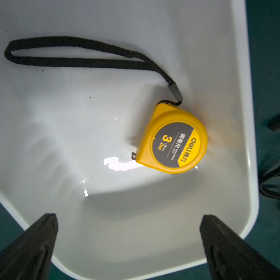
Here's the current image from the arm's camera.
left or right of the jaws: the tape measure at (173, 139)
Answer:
The tape measure at (173, 139)? right.
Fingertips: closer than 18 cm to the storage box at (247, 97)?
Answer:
yes
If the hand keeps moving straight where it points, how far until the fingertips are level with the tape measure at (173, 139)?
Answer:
5.6 cm forward.
